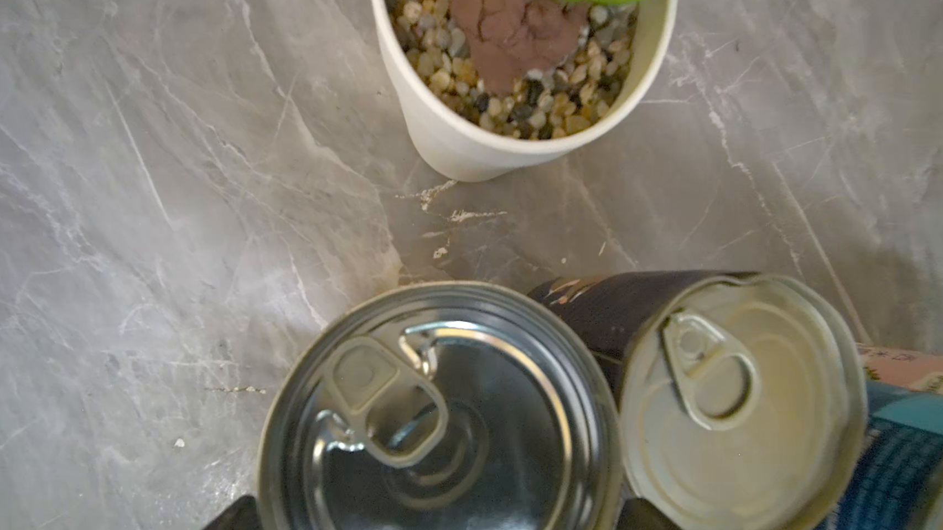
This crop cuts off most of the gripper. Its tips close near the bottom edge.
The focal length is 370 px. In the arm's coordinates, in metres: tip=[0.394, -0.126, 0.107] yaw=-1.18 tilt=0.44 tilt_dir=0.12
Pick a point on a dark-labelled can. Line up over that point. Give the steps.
Dark-labelled can: at (439, 487)
Where the gripper would land: (436, 517)
Offset right in the picture ≈ 0.001 m
Offset up in the picture ≈ 0.009 m
Picture right, in the arm's axes = (cos(yaw), sin(yaw)) = (cos(-1.18), sin(-1.18)) = (0.381, -0.925)
Picture up, in the arm's axes = (-sin(yaw), cos(yaw)) = (0.925, 0.381)
Move = offset right × picture right + offset up × picture up = 0.001 × (0.381, -0.925) + 0.009 × (0.925, 0.381) = (0.009, 0.003) m
Goal = tip + move = (0.394, -0.126) + (0.009, 0.003) = (0.403, -0.123) m
Distance to move = √(0.009² + 0.003²) = 0.009 m
Lined up before moving (within 0.02 m)? 0.009 < 0.02, so yes
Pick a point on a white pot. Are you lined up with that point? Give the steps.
White pot: at (468, 153)
Where the gripper would land: (436, 517)
Offset right in the picture ≈ 0.016 m
Offset up in the picture ≈ 0.097 m
Picture right, in the arm's axes = (cos(yaw), sin(yaw)) = (cos(-1.18), sin(-1.18)) = (0.381, -0.925)
Picture up, in the arm's axes = (-sin(yaw), cos(yaw)) = (0.925, 0.381)
Move = offset right × picture right + offset up × picture up = 0.016 × (0.381, -0.925) + 0.097 × (0.925, 0.381) = (0.096, 0.022) m
Goal = tip + move = (0.394, -0.126) + (0.096, 0.022) = (0.490, -0.104) m
Distance to move = √(0.096² + 0.022²) = 0.098 m
Lined up (within 0.02 m)? 0.098 ≥ 0.02, so no
